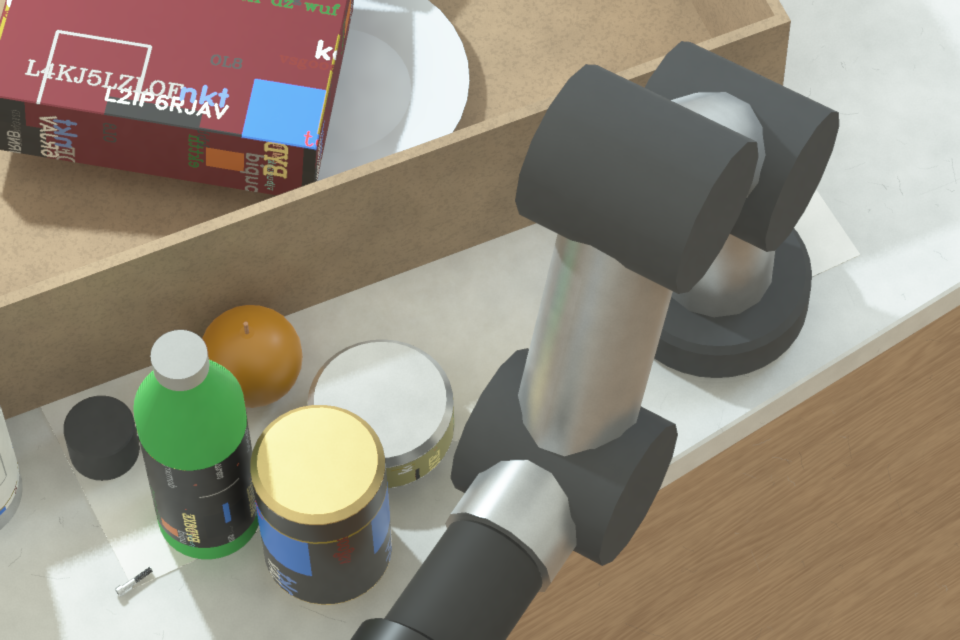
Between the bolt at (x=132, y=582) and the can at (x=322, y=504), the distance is 0.16 metres.
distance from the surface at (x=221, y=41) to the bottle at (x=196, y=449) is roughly 0.31 metres
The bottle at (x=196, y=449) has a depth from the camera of 1.71 metres.
